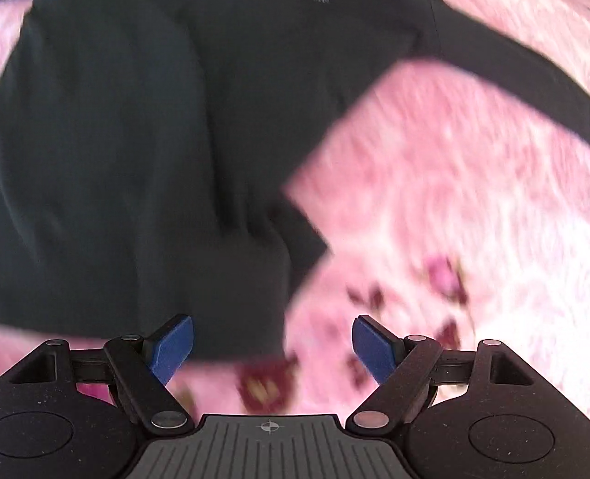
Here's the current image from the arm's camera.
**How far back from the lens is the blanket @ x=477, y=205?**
250 mm

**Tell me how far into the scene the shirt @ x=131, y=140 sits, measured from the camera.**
198 mm

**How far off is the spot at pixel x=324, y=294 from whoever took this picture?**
213 mm

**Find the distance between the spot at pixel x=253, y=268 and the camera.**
198 mm

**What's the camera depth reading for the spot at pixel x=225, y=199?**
208 mm

